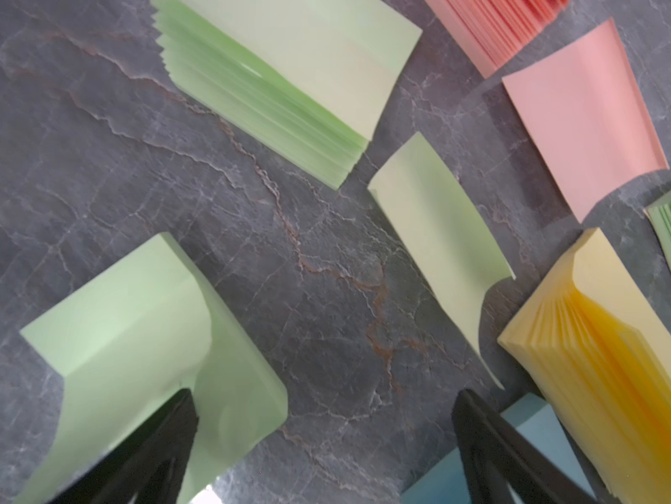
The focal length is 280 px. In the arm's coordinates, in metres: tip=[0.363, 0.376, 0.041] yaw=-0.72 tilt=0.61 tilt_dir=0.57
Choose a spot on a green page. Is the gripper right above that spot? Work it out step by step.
Green page: pixel (420, 196)
Spot straight below the gripper: (310, 374)
Error right in the picture ≈ 0.050 m
Error up in the picture ≈ 0.077 m
Picture right, in the arm's axes = (cos(yaw), sin(yaw)) = (cos(-0.72), sin(-0.72)) = (0.752, -0.659)
Picture up, in the arm's axes = (-sin(yaw), cos(yaw)) = (0.659, 0.752)
Move = error right * picture right + error up * picture up = 0.050 * (0.752, -0.659) + 0.077 * (0.659, 0.752) = (0.088, 0.025) m
Target = tip + move = (0.363, 0.376) + (0.088, 0.025) = (0.451, 0.401) m
Length of the move = sqrt(0.088^2 + 0.025^2) = 0.091 m
Lined up (within 0.02 m)? 0.091 >= 0.02, so no
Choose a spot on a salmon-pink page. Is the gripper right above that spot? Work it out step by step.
Salmon-pink page: pixel (574, 95)
Spot straight below the gripper: (310, 374)
Error right in the picture ≈ 0.146 m
Error up in the picture ≈ 0.138 m
Picture right, in the arm's axes = (cos(yaw), sin(yaw)) = (cos(-0.72), sin(-0.72)) = (0.752, -0.659)
Picture up, in the arm's axes = (-sin(yaw), cos(yaw)) = (0.659, 0.752)
Move = error right * picture right + error up * picture up = 0.146 * (0.752, -0.659) + 0.138 * (0.659, 0.752) = (0.201, 0.008) m
Target = tip + move = (0.363, 0.376) + (0.201, 0.008) = (0.564, 0.384) m
Length of the move = sqrt(0.201^2 + 0.008^2) = 0.201 m
Lined up (within 0.02 m)? 0.201 >= 0.02, so no
